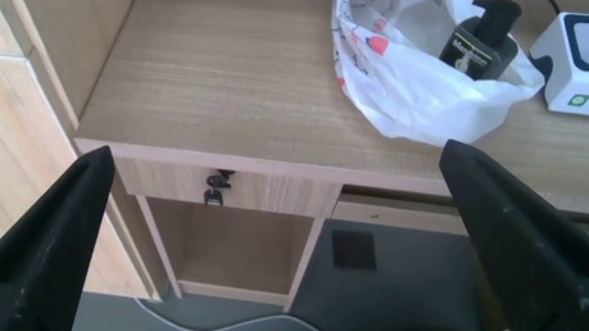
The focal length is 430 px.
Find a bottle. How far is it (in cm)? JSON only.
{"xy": [480, 51], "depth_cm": 43.8}
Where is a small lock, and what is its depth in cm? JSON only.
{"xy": [214, 199], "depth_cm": 53.6}
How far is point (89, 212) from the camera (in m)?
0.11
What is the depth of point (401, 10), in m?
0.60
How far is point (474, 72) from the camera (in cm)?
45.3
